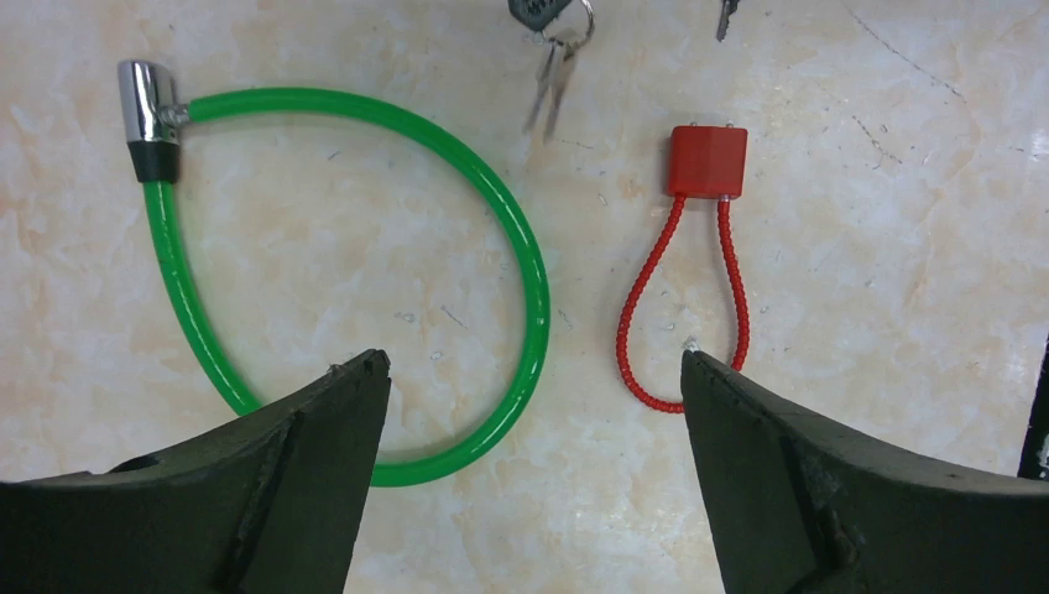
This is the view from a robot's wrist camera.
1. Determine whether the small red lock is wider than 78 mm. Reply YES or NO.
NO
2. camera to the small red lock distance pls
241 mm
